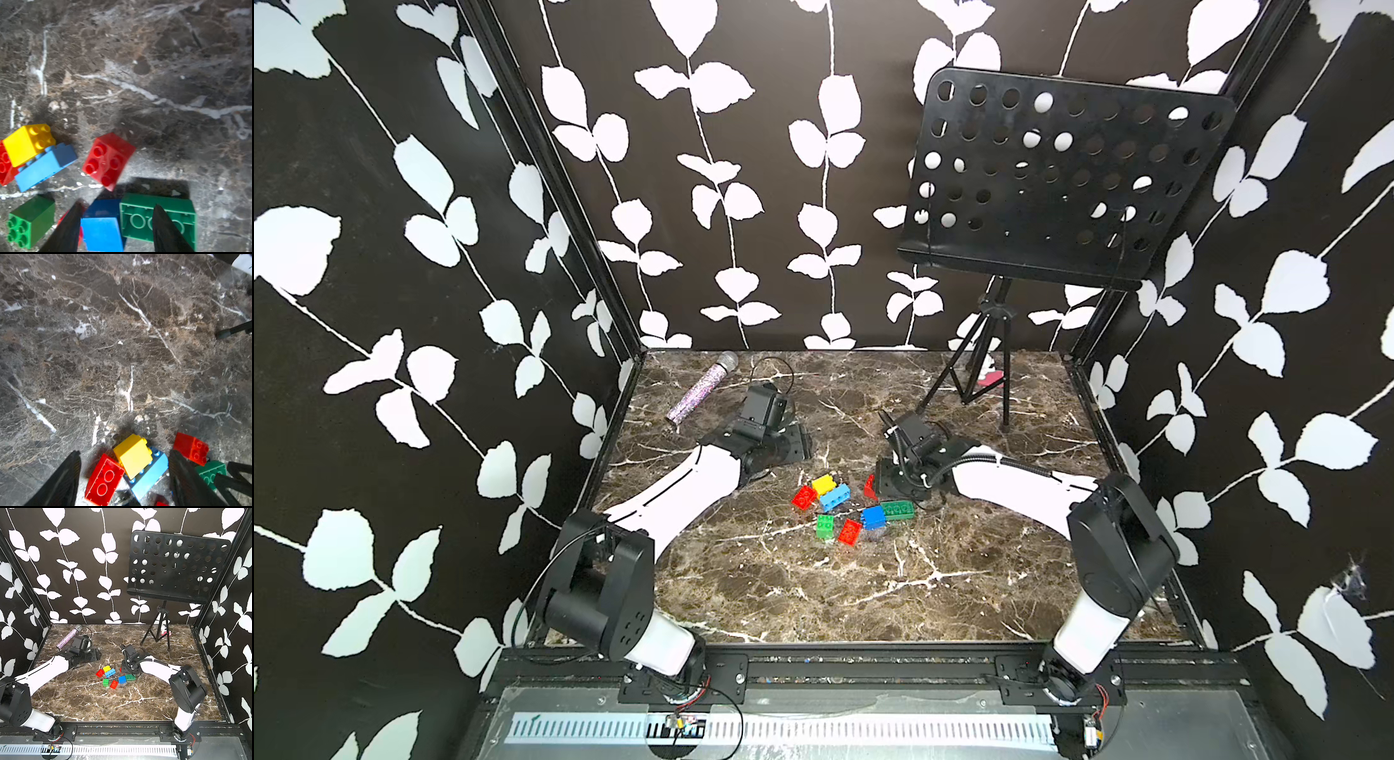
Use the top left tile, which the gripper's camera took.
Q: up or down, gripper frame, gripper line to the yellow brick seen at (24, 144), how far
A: up: 0.007 meters
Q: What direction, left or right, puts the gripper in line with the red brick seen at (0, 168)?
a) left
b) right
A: a) left
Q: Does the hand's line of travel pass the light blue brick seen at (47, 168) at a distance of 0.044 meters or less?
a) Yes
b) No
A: b) No
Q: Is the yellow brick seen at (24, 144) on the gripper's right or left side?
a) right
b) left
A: b) left
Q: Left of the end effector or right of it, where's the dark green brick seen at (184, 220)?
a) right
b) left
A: a) right
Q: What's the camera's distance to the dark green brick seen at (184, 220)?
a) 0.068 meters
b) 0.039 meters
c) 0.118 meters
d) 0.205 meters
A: c) 0.118 meters
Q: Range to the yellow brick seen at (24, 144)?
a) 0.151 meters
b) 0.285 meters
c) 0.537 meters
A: a) 0.151 meters
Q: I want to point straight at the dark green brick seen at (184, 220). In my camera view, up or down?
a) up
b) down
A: b) down
